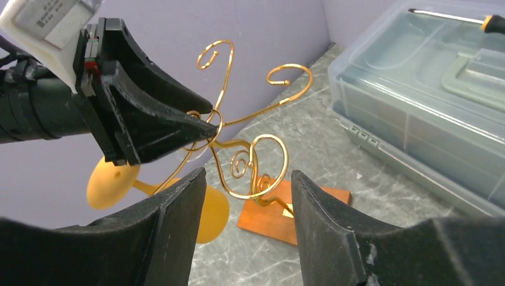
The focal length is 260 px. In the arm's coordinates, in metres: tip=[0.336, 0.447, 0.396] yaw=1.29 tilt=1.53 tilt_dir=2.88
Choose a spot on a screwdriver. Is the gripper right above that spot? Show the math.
Screwdriver: at (493, 24)
Where the gripper would land: (356, 280)
Gap right in the picture ≈ 0.245 m
Gap up in the picture ≈ 0.223 m
Picture right, in the arm's axes = (cos(yaw), sin(yaw)) = (cos(1.29), sin(1.29)) = (0.277, 0.961)
Picture up, in the arm's axes = (-sin(yaw), cos(yaw)) = (-0.961, 0.277)
Move = gap right × picture right + gap up × picture up = 0.245 × (0.277, 0.961) + 0.223 × (-0.961, 0.277) = (-0.146, 0.297) m
Goal = tip + move = (0.336, 0.447) + (-0.146, 0.297) = (0.190, 0.744) m
Length of the move = √((-0.146)² + 0.297²) = 0.331 m
Lined up (within 0.02 m)? 0.331 ≥ 0.02, so no
